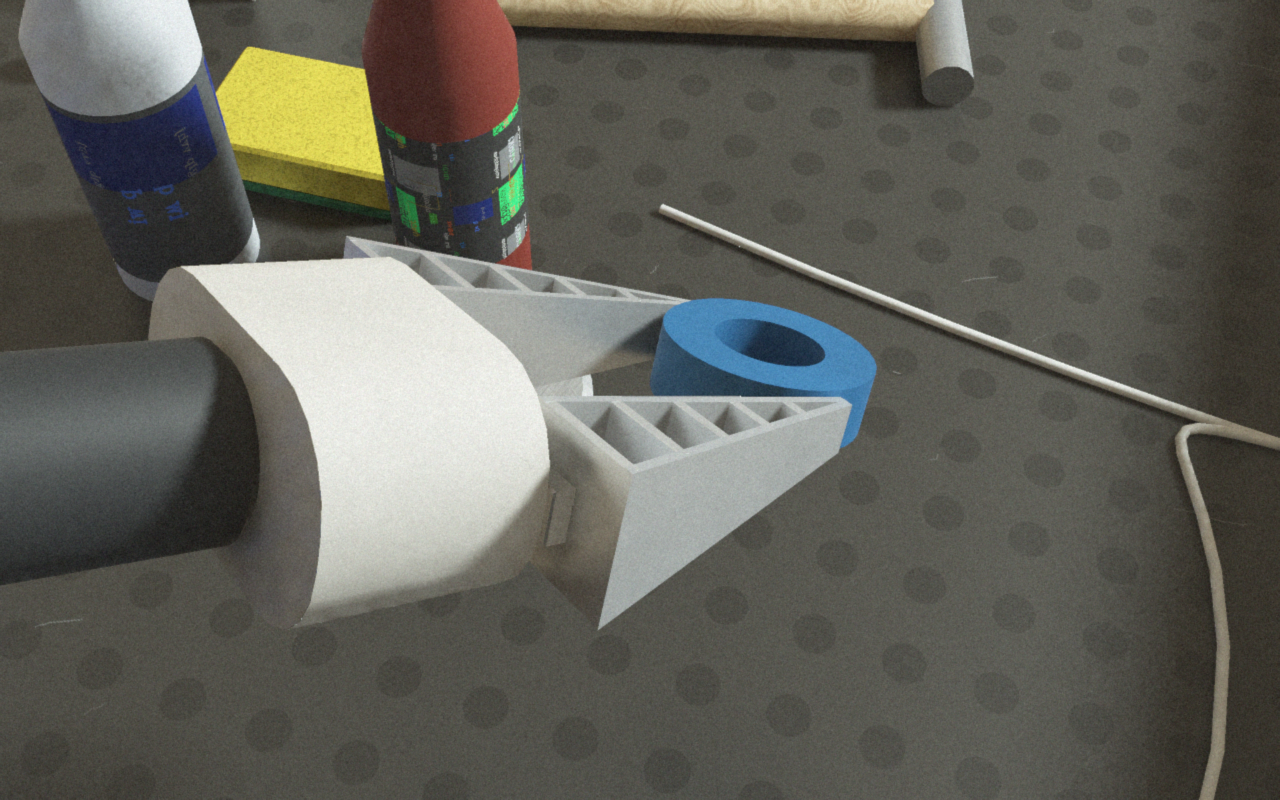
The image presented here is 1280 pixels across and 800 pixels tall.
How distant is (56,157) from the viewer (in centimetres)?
68.3

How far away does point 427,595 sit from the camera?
0.941 ft

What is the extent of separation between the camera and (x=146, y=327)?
61.9 centimetres

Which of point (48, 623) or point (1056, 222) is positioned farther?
point (1056, 222)

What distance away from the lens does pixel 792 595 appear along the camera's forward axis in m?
0.54

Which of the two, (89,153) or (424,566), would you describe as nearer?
(424,566)

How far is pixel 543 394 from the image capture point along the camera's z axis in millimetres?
557

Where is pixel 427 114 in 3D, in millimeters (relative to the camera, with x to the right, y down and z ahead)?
(-81, -109, 517)

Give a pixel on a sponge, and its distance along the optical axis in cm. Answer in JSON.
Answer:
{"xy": [304, 131], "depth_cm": 65.5}

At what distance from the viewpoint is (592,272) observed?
0.64 m

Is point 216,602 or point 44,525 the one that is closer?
point 44,525

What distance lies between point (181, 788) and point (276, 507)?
26.9cm

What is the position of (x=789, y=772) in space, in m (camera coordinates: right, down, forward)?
(0.055, 0.137, 0.500)

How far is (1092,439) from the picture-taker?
592 mm

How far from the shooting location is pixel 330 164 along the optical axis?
0.64 m

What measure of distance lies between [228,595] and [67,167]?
0.27 m

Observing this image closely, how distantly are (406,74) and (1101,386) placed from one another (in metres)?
0.33

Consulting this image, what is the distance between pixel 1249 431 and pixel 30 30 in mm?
527
